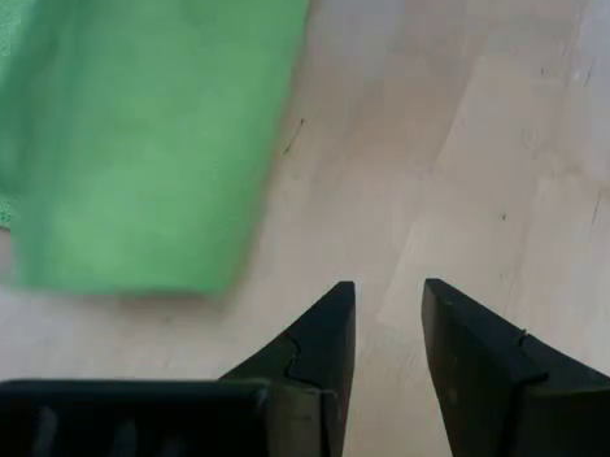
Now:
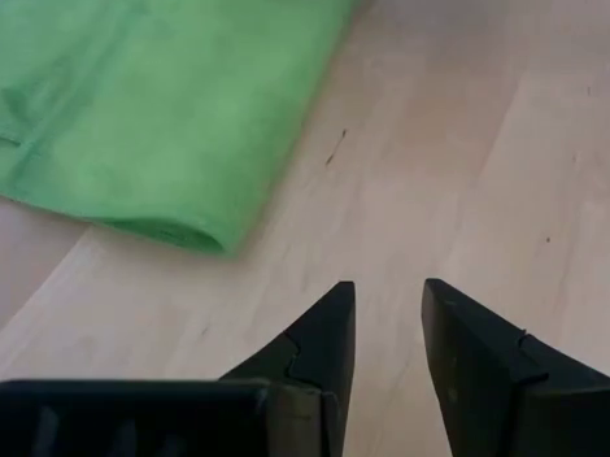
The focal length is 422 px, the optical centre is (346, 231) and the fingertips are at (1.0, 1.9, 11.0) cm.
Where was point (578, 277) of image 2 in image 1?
[533, 254]
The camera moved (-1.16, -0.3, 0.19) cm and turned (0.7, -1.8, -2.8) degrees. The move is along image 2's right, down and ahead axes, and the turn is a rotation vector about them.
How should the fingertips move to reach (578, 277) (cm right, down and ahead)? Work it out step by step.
Same point in image 1: (533, 254)
Lens distortion: small
Corrected for the turn = (533, 254) rotated by (-0.7, 1.8, 2.8) degrees = (548, 269)
Parallax in x = 548 - 578 = -30 px
Pixels from centre = 548 - 346 = 202 px
Depth = (focal length · move right - pixels from centre · move ahead) / parallax = (422 · (-1.16) - 202 · 0.19) / (-30) = (-489.52 - 38.38) / (-30) = -527.9 / (-30) = 17.6 cm
Right of the camera = (x - centre x) · depth / focal length = (578 - 346) · 17.6 / 422 = 9.7 cm
Down from the camera = (y - centre y) · depth / focal length = (277 - 231) · 17.6 / 422 = 1.9 cm
From the fingertips = (right, down, depth) - fingertips = (9.7, 1.9, 17.6) - (1.0, 1.9, 11.0) = (8.7, 0.0, 6.6) cm
Between the fingers? no
